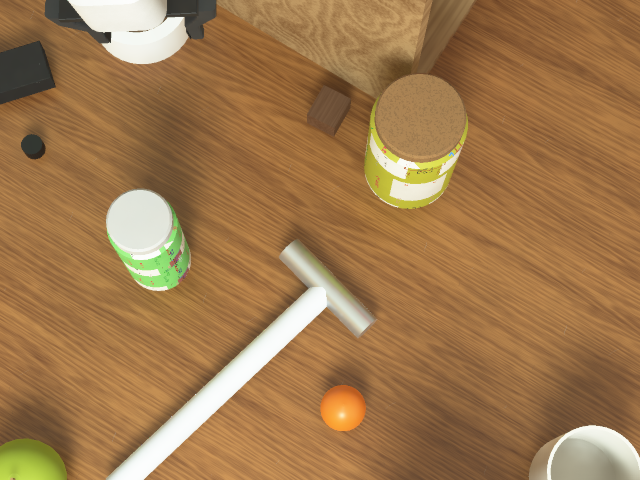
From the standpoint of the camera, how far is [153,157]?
121.4cm

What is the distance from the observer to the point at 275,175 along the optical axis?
121.0cm

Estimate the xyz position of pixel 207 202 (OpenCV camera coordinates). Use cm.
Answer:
(-11.2, -3.7, 120.2)

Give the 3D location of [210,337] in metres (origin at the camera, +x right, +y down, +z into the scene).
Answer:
(-0.106, 0.095, 1.168)

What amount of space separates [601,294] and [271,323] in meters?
0.325

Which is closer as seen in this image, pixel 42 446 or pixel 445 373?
pixel 42 446

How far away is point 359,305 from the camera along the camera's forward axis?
1.153 m

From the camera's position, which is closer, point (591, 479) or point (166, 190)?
point (591, 479)

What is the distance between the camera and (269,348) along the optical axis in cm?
114.1

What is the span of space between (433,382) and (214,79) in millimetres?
380

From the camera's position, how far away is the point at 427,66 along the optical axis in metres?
1.225

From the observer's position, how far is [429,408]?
1152mm

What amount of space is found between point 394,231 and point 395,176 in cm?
10.1

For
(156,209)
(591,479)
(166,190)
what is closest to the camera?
(156,209)

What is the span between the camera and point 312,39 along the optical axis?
119.0cm

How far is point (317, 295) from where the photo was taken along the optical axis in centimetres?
115.3

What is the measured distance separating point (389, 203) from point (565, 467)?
30.4cm
